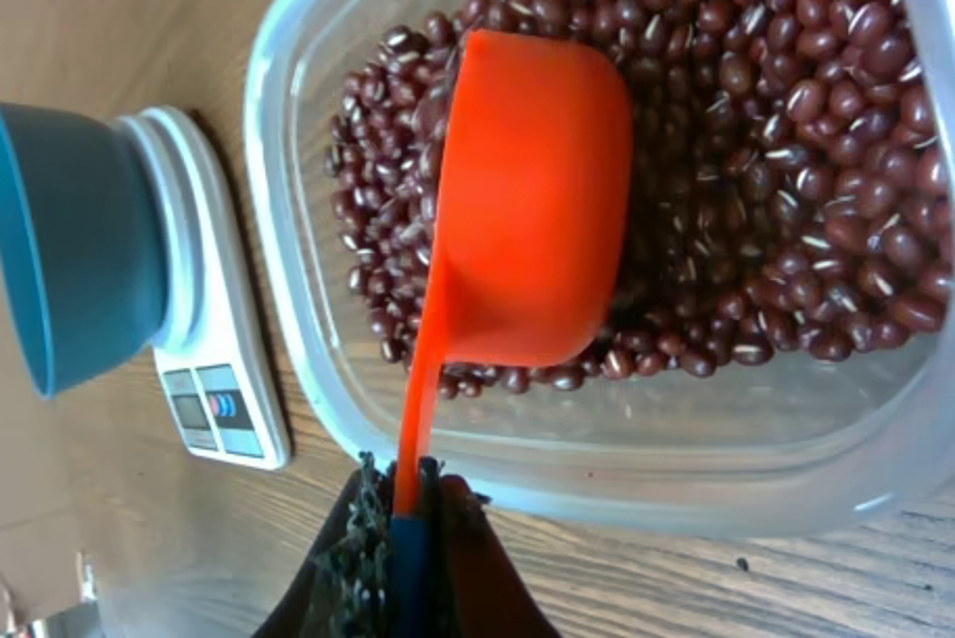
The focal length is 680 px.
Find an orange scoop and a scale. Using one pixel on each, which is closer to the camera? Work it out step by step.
Orange scoop: at (538, 157), depth ≈ 10.9 cm
Scale: at (212, 362), depth ≈ 38.7 cm
Comparison: 10.9 < 38.7
Closer: orange scoop
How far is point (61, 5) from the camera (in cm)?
63.7
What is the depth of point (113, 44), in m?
0.522
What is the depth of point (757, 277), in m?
0.133
